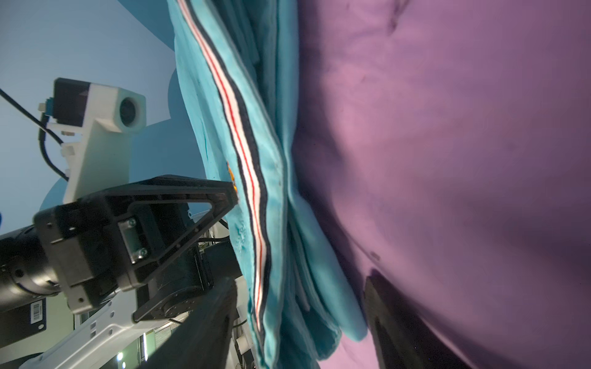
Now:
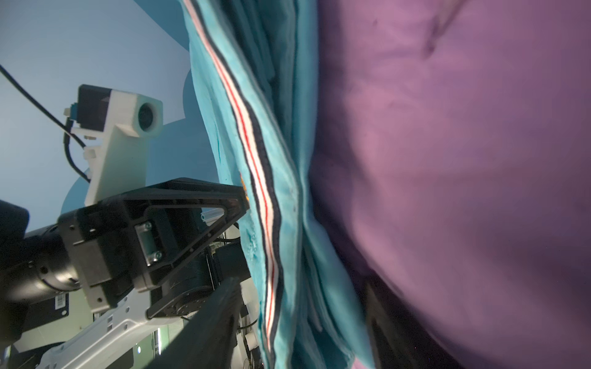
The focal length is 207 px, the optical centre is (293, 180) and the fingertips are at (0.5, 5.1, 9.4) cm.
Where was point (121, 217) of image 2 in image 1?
[102, 214]
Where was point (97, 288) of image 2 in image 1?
[78, 288]
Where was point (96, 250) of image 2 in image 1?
[76, 248]
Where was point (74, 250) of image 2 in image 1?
[52, 249]
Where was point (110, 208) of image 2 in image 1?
[91, 205]
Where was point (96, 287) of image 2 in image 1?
[77, 287]
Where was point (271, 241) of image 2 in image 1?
[258, 220]
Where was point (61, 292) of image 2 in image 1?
[38, 296]
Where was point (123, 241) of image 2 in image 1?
[105, 238]
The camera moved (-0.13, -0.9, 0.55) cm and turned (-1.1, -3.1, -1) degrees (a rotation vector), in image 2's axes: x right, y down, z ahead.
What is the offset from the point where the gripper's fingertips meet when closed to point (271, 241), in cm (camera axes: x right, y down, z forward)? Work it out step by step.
In image 1: (258, 220)
Lens distortion: small
Without the rotation = (258, 220) rotated by (1.1, 3.1, 1) degrees = (269, 215)
Shift in y = 215 − 241 = -26 px
Pixels from centre = 215 − 180 = 35 px
Depth = (focal length × move down − pixels from centre × move ahead) ÷ shift = (207 × (-0.9) − 35 × 0.55) ÷ (-26) = (-186.3 − 19.25) ÷ (-26) = -205.55 ÷ (-26) = 7.9 cm
Right of the camera = (x − centre x) × depth ÷ focal length = (271 − 293) × 7.9 ÷ 207 = -0.8 cm
Down from the camera = (y − centre y) × depth ÷ focal length = (241 − 180) × 7.9 ÷ 207 = 2.3 cm
From the fingertips = (right, down, depth) − fingertips = (-0.8, 2.3, 7.9) − (0.5, 5.1, 9.4) = (-1.3, -2.8, -1.5) cm
Between the fingers? no
